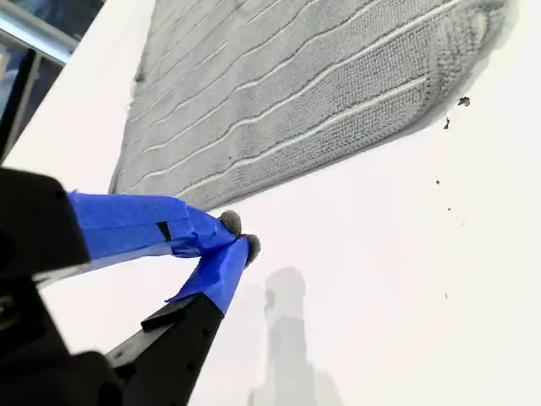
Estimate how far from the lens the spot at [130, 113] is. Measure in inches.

13.4 inches

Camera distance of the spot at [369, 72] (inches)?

5.9 inches

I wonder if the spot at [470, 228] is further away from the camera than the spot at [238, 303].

no

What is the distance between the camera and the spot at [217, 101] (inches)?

9.2 inches

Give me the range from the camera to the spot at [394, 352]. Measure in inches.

4.4 inches

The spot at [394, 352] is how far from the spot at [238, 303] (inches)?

2.8 inches

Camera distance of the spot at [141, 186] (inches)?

10.6 inches

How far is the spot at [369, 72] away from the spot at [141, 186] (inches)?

7.2 inches

